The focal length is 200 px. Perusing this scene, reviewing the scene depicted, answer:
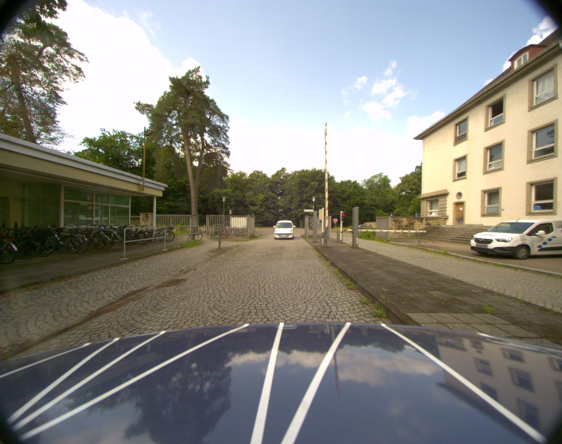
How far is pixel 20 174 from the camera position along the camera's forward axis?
643cm

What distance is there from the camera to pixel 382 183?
77.2m

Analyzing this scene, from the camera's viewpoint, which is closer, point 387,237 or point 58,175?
point 58,175

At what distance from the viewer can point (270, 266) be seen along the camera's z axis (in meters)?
7.58

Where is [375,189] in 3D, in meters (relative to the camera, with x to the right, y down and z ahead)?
(36.57, -13.45, 77.36)

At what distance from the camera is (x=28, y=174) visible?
6.36 m

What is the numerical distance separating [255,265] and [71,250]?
743 cm

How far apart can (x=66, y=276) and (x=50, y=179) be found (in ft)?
13.8

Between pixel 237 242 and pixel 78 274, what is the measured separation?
1006 cm

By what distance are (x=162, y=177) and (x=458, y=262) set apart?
2959 centimetres

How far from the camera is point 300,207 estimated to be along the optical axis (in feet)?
202

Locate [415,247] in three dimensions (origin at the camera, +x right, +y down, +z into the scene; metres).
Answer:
(9.43, 1.65, 13.97)

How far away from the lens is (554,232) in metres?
8.73

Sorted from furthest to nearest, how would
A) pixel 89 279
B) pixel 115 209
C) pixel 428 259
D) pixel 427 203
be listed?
pixel 427 203
pixel 115 209
pixel 428 259
pixel 89 279

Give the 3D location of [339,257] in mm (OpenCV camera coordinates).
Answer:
(2428, 1396, 8324)

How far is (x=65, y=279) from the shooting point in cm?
536

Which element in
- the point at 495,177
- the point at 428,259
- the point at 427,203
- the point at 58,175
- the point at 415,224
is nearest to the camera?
the point at 58,175

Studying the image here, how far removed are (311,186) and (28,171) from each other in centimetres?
5421

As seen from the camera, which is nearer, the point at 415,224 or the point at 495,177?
the point at 495,177

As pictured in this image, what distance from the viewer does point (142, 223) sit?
2128 centimetres

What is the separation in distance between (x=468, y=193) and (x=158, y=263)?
24.1 meters

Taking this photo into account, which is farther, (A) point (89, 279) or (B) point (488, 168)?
(B) point (488, 168)

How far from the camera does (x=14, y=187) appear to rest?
8866mm
